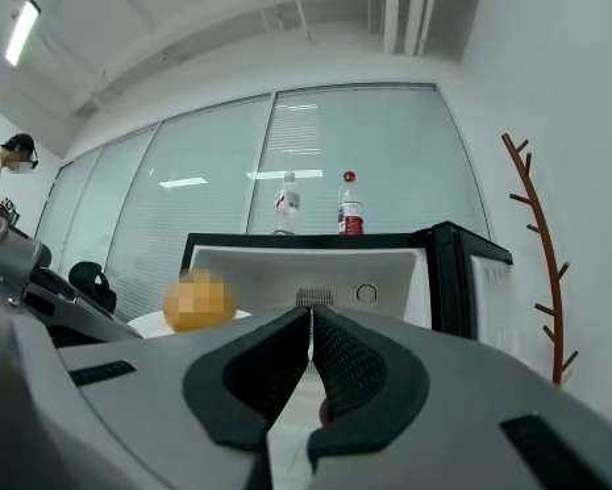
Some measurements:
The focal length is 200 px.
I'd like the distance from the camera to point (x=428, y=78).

~869 mm

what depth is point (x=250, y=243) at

~316 mm

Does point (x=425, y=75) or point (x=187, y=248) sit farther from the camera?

point (x=425, y=75)

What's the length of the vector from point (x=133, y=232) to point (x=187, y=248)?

~1120 mm

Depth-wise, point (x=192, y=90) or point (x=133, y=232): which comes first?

point (x=133, y=232)

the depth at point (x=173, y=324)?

~179 mm

